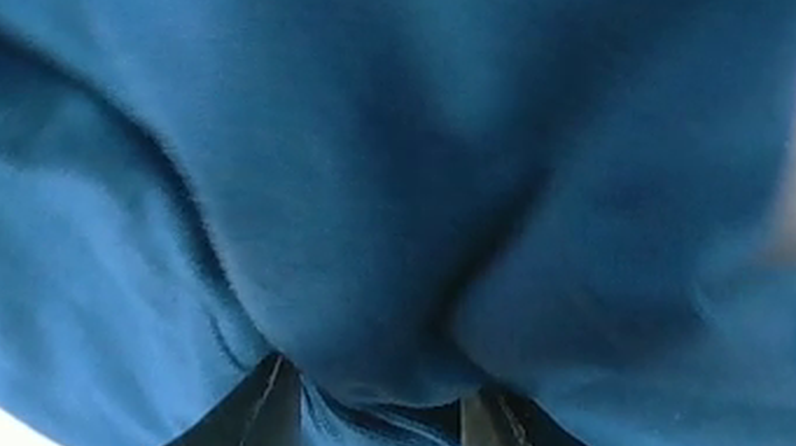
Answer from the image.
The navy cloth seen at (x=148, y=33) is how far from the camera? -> 10.4 centimetres
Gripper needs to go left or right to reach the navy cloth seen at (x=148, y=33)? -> left
